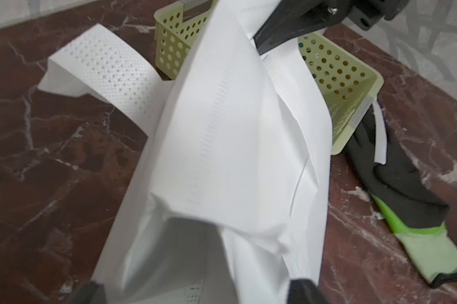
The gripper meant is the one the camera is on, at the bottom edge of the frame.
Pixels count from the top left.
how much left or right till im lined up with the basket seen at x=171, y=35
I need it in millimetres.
My estimate is 33 millimetres left.
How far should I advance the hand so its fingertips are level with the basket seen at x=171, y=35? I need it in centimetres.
Roughly 36.6 centimetres.
